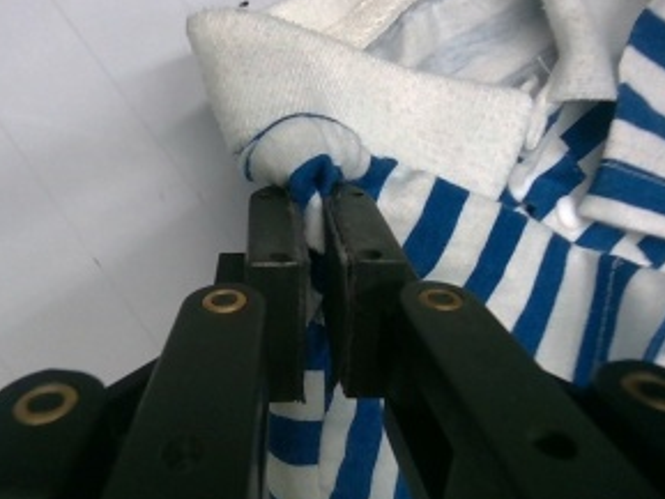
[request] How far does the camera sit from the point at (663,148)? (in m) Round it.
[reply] 0.13 m
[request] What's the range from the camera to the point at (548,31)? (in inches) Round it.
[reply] 5 in
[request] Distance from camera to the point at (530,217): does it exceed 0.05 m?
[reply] yes
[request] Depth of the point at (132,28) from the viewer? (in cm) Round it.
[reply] 12 cm
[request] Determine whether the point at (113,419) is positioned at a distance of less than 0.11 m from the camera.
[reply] yes
